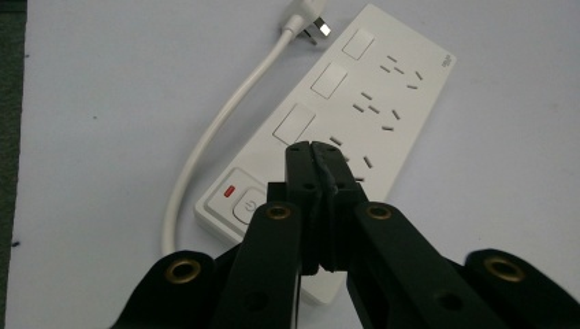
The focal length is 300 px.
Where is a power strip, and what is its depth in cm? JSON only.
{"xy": [357, 106], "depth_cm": 19.6}
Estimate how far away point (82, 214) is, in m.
0.16
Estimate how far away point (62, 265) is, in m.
0.15
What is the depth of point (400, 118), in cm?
19.8
